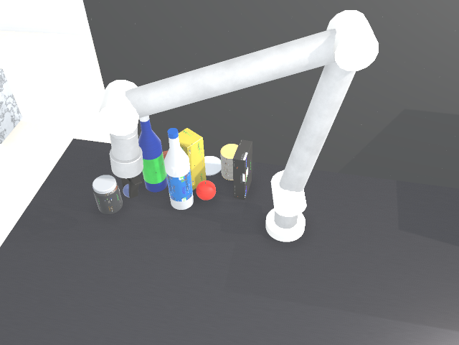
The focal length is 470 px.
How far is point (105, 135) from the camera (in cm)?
310.2
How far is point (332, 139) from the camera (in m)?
1.98
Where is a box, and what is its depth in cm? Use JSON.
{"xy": [242, 169], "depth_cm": 146.8}
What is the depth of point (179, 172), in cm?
142.2
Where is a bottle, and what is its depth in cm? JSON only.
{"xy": [152, 157], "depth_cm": 149.1}
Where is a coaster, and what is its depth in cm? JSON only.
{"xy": [212, 165], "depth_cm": 168.1}
